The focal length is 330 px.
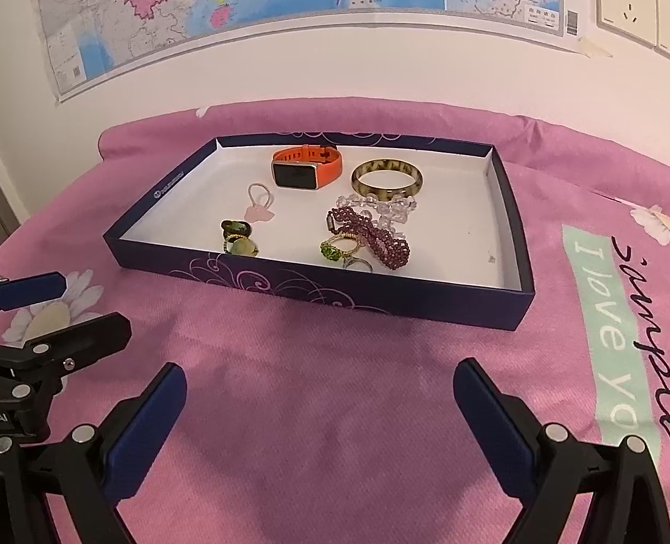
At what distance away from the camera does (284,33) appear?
1.058ft

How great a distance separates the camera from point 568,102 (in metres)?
0.27

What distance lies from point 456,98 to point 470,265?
23.4 centimetres

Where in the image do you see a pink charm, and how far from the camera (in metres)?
(260, 205), 0.267 metres

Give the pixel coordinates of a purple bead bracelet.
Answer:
[370,232]

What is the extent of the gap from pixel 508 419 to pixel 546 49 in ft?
1.24

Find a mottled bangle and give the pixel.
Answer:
(387, 179)

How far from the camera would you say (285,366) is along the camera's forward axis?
0.16 meters

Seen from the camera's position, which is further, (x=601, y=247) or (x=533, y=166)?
(x=533, y=166)

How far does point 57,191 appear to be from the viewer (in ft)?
2.35

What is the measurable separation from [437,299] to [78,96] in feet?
2.49

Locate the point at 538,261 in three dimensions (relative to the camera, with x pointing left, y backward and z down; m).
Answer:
(-0.144, -0.201, -0.008)

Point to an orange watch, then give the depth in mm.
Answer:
(303, 171), 272 mm

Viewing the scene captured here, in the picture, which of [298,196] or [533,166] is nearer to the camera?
[298,196]

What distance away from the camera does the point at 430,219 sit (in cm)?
24.0

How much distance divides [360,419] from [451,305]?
0.239ft

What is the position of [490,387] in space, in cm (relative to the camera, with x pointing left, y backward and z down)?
(-4.7, -8.7, 3.4)

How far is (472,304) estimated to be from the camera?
0.518 ft

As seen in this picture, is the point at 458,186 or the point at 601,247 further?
the point at 458,186

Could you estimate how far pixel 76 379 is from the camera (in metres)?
0.16

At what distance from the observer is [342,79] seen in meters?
0.35

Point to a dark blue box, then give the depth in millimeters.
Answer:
(317, 286), 181 millimeters
